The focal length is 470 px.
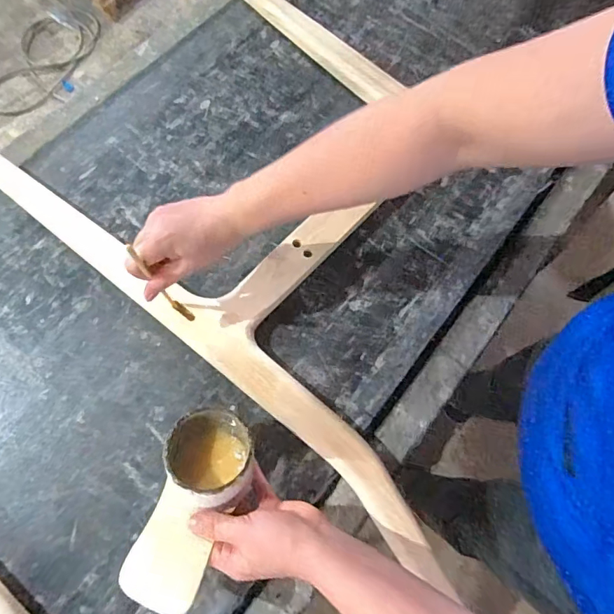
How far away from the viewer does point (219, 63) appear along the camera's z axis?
0.691m

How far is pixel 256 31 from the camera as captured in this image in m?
0.711

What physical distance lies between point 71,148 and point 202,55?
0.257 meters

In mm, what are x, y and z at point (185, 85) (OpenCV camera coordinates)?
(-189, -345, 674)

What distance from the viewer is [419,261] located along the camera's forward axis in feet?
2.062

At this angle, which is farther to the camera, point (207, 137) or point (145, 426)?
point (207, 137)

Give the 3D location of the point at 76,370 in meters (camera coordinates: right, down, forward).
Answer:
(-0.275, 0.074, 0.541)

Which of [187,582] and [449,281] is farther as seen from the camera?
[449,281]

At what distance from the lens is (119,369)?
1.806 ft

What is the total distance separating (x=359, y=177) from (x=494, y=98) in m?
0.110

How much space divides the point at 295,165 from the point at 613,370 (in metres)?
0.268

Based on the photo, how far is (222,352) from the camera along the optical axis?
1.755 ft

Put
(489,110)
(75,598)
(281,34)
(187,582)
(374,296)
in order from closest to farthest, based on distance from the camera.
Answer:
1. (489,110)
2. (187,582)
3. (75,598)
4. (374,296)
5. (281,34)

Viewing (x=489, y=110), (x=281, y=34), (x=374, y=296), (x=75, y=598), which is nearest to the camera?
(x=489, y=110)

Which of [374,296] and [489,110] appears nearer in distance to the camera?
[489,110]

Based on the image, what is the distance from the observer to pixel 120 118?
2.103 feet

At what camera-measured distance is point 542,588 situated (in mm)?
541

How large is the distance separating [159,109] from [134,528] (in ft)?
1.802

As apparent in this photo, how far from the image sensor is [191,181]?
0.625 metres

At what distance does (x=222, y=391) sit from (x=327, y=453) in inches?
5.35

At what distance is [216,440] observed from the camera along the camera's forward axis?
0.497m

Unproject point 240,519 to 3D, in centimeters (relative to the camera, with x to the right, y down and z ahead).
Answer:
(-6.1, 18.3, 42.6)

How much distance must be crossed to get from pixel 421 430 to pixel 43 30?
179.8 centimetres
